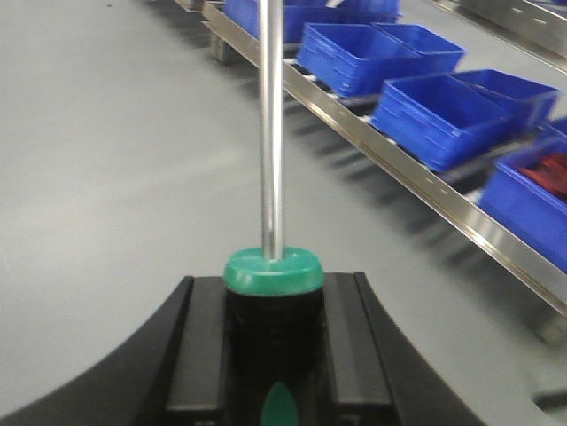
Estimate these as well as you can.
The spot at pixel x=108, y=317 — depth?
125 cm.
Which has the lower depth value, the spot at pixel x=331, y=37 or the spot at pixel x=191, y=353?
The spot at pixel x=191, y=353.
What is the true 3D distance from the spot at pixel x=191, y=353 to the spot at pixel x=39, y=193?
163 cm.
